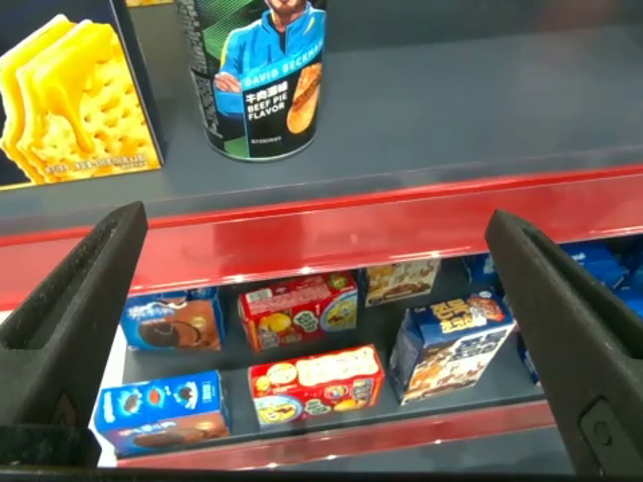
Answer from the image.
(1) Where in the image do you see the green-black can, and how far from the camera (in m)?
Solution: column 255, row 81, 0.200 meters
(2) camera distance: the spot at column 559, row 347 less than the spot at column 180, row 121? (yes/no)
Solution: yes
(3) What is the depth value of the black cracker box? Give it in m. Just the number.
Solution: 0.179
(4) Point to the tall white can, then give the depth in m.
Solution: no tall white can in view
